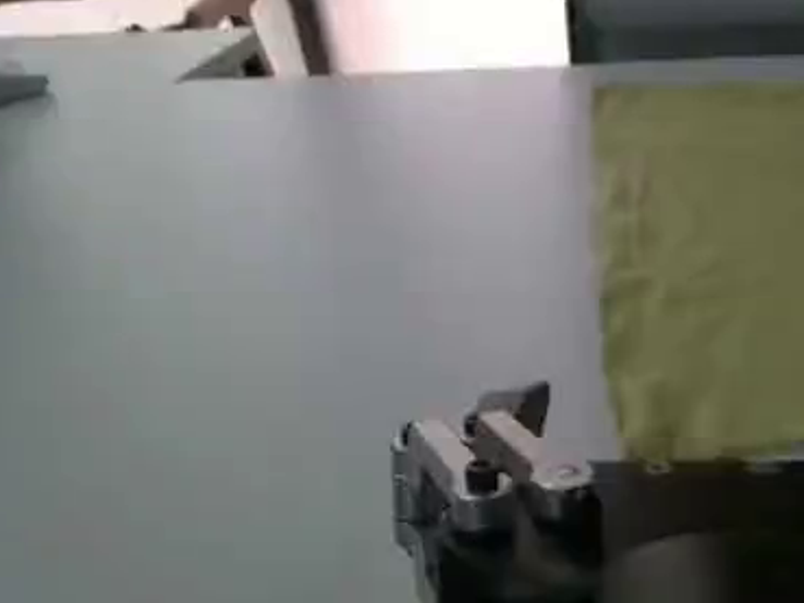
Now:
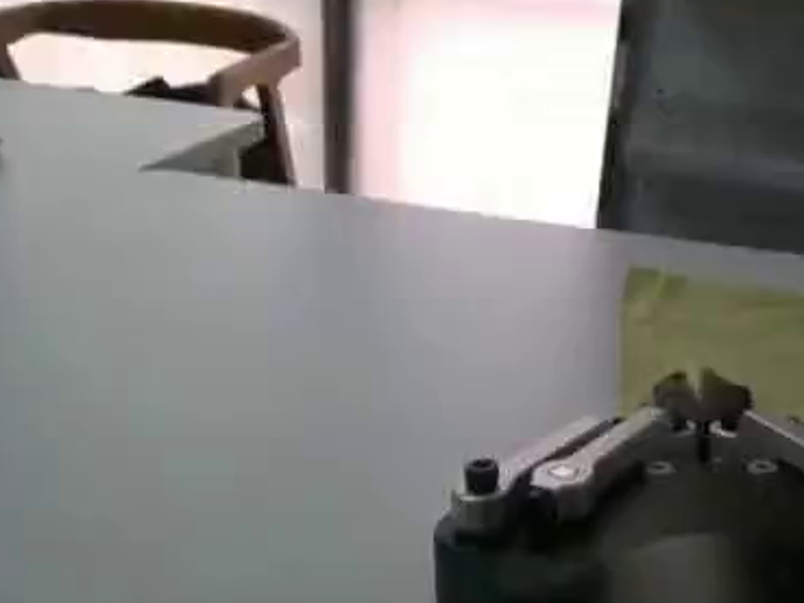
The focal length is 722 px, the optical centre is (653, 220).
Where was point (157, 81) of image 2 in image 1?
[135, 27]
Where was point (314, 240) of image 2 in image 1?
[337, 107]
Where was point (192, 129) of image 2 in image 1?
[203, 47]
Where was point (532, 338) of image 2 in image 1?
[527, 141]
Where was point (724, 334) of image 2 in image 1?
[677, 117]
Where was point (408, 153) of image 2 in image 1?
[386, 59]
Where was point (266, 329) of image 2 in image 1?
[323, 166]
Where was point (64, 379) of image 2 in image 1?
[192, 214]
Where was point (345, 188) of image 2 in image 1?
[335, 104]
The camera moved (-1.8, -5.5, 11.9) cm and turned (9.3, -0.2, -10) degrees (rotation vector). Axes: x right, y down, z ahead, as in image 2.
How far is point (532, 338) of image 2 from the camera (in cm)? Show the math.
Match in image 1: (527, 141)
Lens distortion: small
Corrected for the turn = (527, 141) rotated by (-9.3, 0.2, 10) degrees = (536, 238)
Shift in y = 238 − 338 = -100 px
Pixels from centre = 238 − 220 = 18 px
Depth = (focal length × move down − pixels from centre × move ahead) ÷ shift = (722 × (-5.5) − 18 × 11.9) ÷ (-100) = (-3971 − 214.2) ÷ (-100) = -4185.2 ÷ (-100) = 41.9 cm
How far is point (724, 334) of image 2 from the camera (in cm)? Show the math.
Match in image 1: (677, 117)
Lens distortion: small
Corrected for the turn = (677, 117) rotated by (-9.3, 0.2, 10) degrees = (686, 240)
Shift in y = 240 − 334 = -94 px
Pixels from centre = 240 − 220 = 20 px
Depth = (focal length × move down − pixels from centre × move ahead) ÷ shift = (722 × (-5.5) − 20 × 11.9) ÷ (-94) = (-3971 − 238) ÷ (-94) = -4209 ÷ (-94) = 44.8 cm
